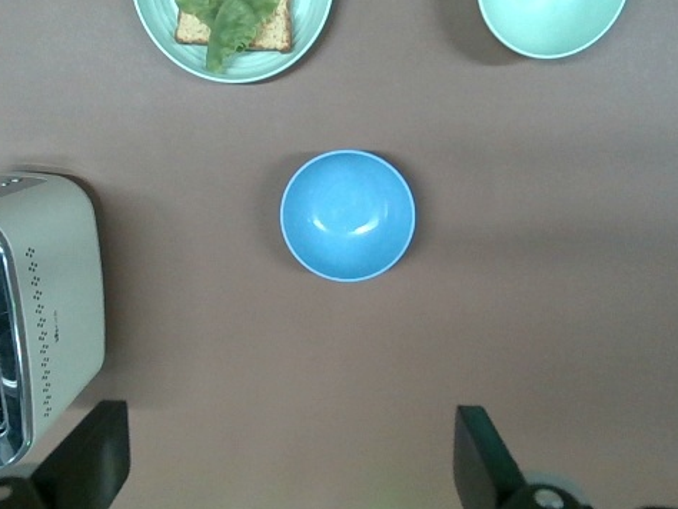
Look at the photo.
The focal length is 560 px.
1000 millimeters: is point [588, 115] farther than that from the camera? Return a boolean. False
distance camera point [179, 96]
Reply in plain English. That's 574 millimeters.
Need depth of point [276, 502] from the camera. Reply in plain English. It's about 723 millimeters away.
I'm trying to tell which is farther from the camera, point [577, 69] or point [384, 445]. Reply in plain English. My answer is point [384, 445].
